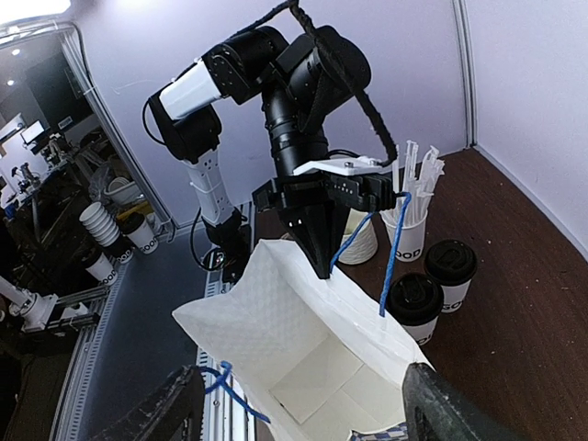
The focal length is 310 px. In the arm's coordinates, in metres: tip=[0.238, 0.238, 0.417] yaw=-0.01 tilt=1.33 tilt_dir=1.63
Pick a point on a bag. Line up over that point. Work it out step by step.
Bag: pixel (361, 310)
Where the gripper would land: below the image
Error right in the image ~ 0.016 m
Error up in the image ~ 0.130 m
Image right, in the arm's axes = (cos(yaw), sin(yaw)) = (cos(-0.01), sin(-0.01)) = (1.000, -0.010)
Image up, in the arm's axes = (-sin(yaw), cos(yaw)) = (0.010, 1.000)
Move = error right * image right + error up * image up = 0.016 * (1.000, -0.010) + 0.130 * (0.010, 1.000) = (0.017, 0.130) m
Goal = tip + move = (0.238, 0.238) + (0.017, 0.130) = (0.255, 0.368) m
Distance to move = sqrt(0.017**2 + 0.130**2) = 0.131 m
Lined up already (within 0.02 m)? 0.131 >= 0.02, so no
